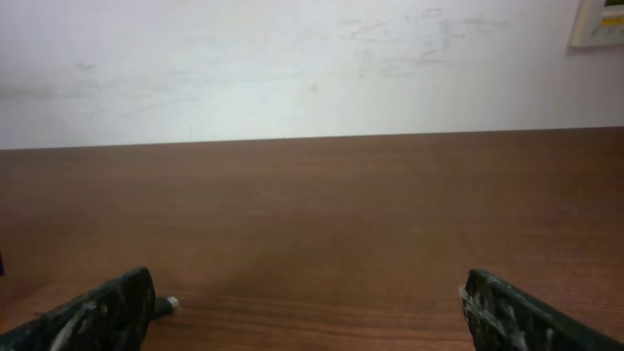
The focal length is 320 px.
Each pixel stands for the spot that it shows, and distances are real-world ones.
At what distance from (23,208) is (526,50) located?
2.781ft

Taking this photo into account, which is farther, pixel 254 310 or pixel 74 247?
pixel 74 247

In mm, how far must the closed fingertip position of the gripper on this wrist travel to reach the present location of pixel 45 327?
61

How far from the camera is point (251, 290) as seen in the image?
0.316 metres

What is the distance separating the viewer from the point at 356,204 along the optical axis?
0.425 meters

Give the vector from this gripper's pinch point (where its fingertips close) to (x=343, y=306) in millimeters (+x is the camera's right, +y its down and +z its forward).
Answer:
(31, 86, 193)

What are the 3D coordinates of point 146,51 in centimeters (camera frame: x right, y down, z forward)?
(-30.6, -23.1, 59.2)

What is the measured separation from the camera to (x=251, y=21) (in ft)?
1.779

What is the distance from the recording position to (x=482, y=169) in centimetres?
46.9

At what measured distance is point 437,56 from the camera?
1.733ft

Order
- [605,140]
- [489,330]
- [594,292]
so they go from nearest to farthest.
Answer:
[489,330] → [594,292] → [605,140]

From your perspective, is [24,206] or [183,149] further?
[183,149]

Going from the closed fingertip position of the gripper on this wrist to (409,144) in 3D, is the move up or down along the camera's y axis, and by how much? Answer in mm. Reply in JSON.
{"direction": "up", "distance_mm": 87}

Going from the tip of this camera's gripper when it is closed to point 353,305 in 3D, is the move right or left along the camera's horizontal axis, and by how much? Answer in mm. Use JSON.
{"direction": "right", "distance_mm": 40}

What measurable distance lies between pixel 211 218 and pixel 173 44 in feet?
1.164

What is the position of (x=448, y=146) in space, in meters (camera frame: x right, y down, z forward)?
(0.238, -0.047, 0.543)

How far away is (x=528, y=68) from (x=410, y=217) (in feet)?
1.161

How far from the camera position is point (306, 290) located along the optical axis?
309mm

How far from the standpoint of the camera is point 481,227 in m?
0.360

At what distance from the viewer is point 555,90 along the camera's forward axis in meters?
0.528

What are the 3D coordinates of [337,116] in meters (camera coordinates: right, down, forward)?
(0.054, -0.109, 0.604)

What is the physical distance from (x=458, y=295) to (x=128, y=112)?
682 mm

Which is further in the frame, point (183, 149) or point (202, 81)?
point (183, 149)

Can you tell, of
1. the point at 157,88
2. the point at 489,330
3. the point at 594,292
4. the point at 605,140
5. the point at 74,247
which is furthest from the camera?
the point at 157,88

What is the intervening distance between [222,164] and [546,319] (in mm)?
547

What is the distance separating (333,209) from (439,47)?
0.330 meters

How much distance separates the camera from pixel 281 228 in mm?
395
